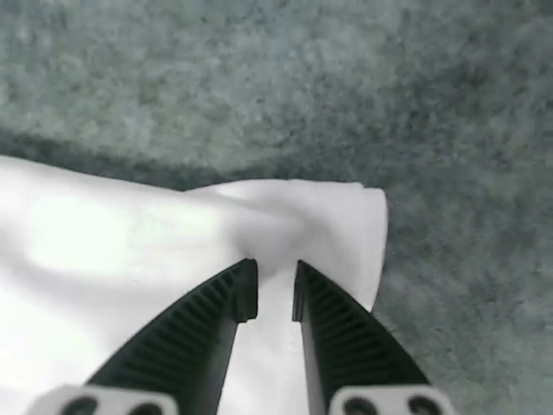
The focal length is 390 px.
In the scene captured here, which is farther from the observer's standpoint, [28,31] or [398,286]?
[398,286]

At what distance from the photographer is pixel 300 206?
0.365ft

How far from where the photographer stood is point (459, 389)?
14.5cm

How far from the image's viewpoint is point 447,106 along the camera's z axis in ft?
0.343

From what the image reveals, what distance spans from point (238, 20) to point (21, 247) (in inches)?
3.58

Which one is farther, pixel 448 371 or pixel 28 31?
pixel 448 371

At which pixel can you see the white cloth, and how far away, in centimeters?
(129, 251), 11.8 centimeters

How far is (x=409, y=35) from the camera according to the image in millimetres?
98

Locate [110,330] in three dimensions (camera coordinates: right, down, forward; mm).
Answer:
(-53, 39, 127)

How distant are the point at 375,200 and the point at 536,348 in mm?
85

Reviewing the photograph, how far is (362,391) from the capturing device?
7.5cm

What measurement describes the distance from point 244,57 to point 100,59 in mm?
37

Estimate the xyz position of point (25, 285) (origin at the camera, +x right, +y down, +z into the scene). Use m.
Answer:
(-0.077, 0.024, 0.123)

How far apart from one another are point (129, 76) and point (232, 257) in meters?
0.057

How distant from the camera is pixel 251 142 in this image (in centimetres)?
11.0

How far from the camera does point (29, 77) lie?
0.105 meters

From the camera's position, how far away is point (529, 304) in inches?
5.10
